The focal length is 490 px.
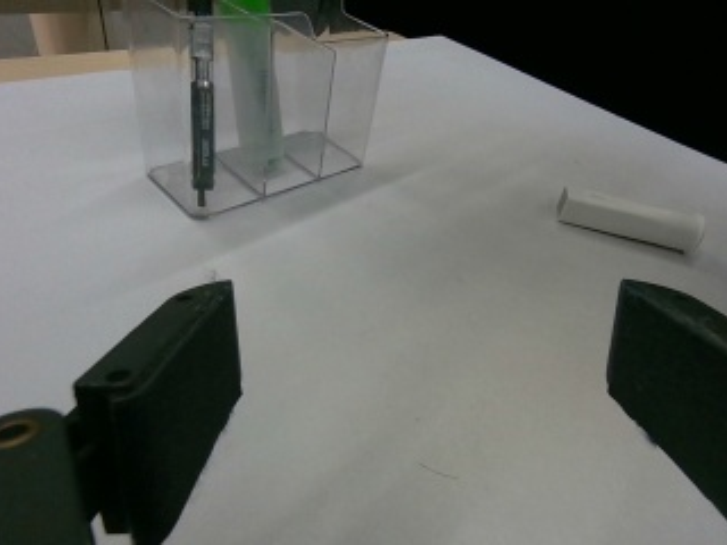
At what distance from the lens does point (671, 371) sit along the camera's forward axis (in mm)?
81

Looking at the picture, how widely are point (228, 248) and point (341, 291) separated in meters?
0.06

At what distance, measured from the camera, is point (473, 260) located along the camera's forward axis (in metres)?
0.28

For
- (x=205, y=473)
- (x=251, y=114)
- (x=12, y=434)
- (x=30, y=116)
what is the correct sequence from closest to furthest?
(x=12, y=434)
(x=205, y=473)
(x=251, y=114)
(x=30, y=116)

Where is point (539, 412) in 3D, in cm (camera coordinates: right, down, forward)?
(7.4, 5.9, 20.4)

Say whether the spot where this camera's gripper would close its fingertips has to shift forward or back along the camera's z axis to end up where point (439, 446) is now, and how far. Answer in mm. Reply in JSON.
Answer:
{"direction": "forward", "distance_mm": 72}

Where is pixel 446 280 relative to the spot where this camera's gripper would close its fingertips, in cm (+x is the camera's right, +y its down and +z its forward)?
(2.9, -0.3, 14.8)

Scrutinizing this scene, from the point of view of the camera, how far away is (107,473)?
66mm

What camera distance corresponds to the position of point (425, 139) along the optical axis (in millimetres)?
391

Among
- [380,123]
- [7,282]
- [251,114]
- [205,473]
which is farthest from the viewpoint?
[380,123]

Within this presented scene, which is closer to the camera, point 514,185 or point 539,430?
point 539,430

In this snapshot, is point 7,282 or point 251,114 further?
point 251,114

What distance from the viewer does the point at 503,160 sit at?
38.5 centimetres

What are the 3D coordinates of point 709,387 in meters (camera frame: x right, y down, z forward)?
(0.054, 0.018, 0.074)

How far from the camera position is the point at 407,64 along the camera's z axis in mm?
524

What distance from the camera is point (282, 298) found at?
0.23m

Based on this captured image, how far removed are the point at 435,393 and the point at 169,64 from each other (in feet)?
0.61

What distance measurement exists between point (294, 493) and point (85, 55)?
0.46 metres

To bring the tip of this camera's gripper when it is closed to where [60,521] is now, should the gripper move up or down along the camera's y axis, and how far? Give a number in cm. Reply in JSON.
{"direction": "down", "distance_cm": 1.6}

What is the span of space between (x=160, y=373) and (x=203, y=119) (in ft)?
0.62

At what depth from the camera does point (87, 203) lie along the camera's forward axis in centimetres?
26.2

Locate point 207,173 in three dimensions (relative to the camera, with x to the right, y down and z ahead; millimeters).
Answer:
(-78, -50, 251)

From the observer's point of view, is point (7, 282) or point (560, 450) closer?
point (560, 450)

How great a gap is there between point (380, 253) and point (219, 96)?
4.37 inches

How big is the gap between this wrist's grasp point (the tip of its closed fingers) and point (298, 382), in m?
0.10

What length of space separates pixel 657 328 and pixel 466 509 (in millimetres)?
112

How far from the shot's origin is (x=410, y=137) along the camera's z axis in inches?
15.27
